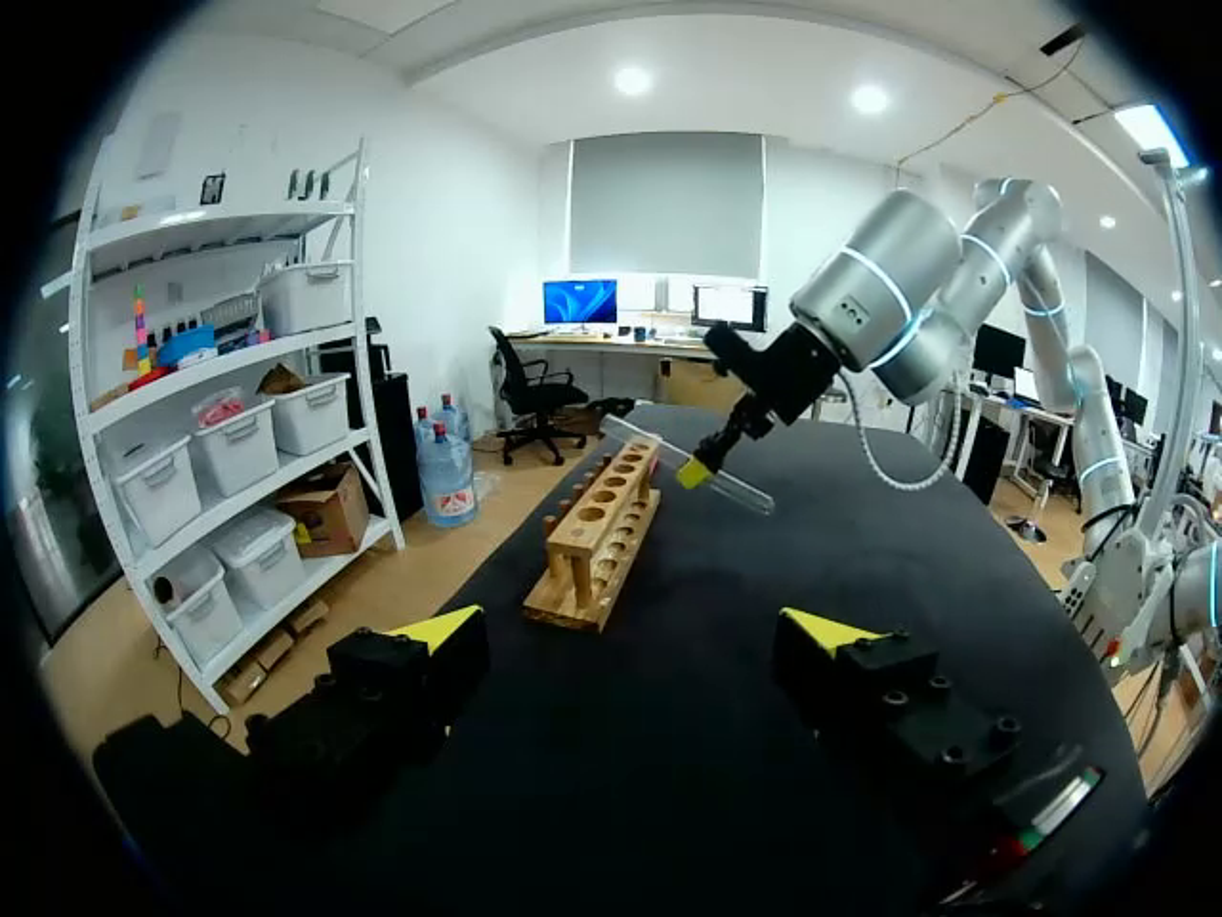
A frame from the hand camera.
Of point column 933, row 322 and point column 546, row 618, point column 546, row 618 is lower.
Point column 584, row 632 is 0.0 cm above the work surface.
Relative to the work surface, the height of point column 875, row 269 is 29.5 cm.
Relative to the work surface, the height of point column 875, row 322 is 24.8 cm.
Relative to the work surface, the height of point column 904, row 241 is 32.8 cm.
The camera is 24.0 cm above the work surface.
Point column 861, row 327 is 24.1 cm above the work surface.
